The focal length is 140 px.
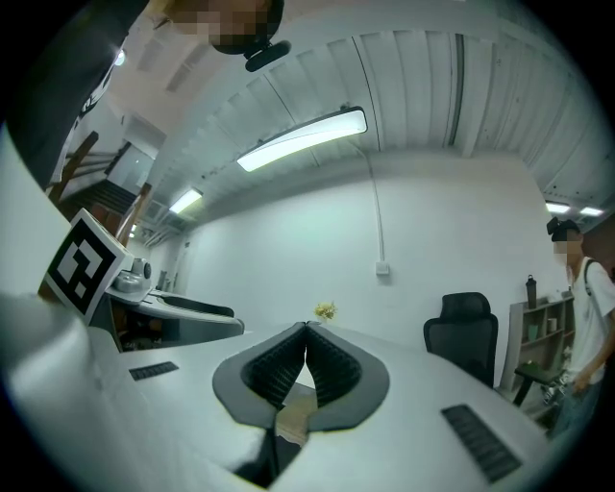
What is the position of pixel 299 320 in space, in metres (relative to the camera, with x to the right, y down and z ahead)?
(-0.064, 0.596, 1.077)

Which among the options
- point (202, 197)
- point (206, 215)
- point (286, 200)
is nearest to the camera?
point (286, 200)

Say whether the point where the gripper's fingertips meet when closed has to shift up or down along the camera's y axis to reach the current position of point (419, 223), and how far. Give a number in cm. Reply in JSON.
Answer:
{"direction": "up", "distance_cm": 22.9}

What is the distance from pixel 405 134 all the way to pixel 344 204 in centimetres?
104.2

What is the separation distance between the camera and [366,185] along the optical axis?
49.62 inches

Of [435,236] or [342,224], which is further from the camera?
[342,224]

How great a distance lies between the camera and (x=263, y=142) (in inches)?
41.90

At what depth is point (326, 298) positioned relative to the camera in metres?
1.058

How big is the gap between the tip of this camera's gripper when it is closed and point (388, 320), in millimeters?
1003

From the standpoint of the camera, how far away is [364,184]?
1.275 m

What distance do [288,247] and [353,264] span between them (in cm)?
63.1

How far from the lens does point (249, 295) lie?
1.382 meters

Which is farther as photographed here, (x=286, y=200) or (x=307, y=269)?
(x=286, y=200)

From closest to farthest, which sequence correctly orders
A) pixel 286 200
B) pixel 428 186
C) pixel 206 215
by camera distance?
pixel 428 186
pixel 286 200
pixel 206 215

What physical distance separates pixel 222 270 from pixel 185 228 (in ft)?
7.907

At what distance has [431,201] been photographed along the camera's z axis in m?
0.943

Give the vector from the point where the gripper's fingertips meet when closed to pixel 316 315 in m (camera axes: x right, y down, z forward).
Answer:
(0.068, 0.402, 0.779)

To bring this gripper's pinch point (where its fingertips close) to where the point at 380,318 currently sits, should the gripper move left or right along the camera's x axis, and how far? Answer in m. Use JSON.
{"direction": "right", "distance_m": 0.496}

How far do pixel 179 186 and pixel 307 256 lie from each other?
8.636 feet

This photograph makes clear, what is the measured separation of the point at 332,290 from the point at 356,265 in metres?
0.263

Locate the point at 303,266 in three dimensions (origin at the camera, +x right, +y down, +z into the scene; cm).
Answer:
(-3.6, 17.9, 124.1)

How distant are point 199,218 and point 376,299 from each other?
3.503m

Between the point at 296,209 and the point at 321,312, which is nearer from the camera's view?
the point at 321,312

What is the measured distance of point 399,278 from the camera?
0.888m

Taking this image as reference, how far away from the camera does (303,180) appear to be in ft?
5.456

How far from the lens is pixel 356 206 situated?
4.042ft

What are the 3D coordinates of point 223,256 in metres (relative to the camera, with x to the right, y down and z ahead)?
(-1.151, 0.137, 1.811)
